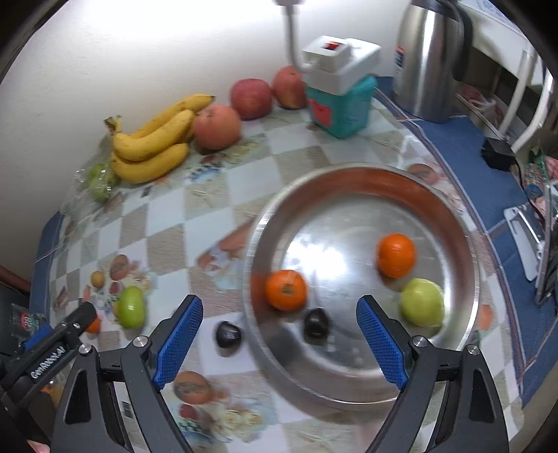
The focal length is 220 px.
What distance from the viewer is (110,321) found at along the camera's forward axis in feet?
0.727

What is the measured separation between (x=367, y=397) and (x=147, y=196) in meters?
0.379

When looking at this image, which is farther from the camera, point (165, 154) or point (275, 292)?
point (165, 154)

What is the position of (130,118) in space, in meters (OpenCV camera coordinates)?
(-0.305, -0.252, 0.312)

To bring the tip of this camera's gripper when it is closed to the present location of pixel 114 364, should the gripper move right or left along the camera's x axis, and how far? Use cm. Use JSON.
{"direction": "left", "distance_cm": 6.4}

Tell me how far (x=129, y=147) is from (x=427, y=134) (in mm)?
482

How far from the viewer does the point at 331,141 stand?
0.882ft

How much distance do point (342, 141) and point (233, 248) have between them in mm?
205

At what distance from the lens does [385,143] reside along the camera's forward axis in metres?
0.253

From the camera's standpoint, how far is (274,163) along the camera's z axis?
266mm

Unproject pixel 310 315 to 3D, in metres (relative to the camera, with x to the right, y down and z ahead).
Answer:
(0.027, 0.064, 0.170)

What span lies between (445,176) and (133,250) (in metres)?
0.450

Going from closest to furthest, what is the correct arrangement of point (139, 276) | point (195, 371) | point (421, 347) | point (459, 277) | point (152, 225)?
1. point (421, 347)
2. point (459, 277)
3. point (195, 371)
4. point (139, 276)
5. point (152, 225)

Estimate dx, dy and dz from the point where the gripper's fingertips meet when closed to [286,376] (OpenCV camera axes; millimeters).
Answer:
(6, 70, 13)

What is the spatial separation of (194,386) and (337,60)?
36.3cm

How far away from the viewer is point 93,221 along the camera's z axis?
0.309 metres

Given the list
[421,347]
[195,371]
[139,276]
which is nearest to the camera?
[421,347]

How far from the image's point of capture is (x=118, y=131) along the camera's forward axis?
0.266m

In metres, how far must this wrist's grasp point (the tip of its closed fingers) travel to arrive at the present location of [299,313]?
0.071

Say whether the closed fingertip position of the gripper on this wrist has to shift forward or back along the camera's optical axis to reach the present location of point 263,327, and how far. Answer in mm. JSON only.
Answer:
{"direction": "forward", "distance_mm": 40}

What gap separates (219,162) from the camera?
287mm

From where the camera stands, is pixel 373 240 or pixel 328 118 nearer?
pixel 373 240

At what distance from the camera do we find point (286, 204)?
0.683 ft

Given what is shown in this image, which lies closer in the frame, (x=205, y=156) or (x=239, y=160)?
(x=239, y=160)

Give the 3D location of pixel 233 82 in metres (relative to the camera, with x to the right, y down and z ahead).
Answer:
(-0.083, -0.296, 0.317)

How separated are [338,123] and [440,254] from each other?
0.668 feet

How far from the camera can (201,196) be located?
267 millimetres
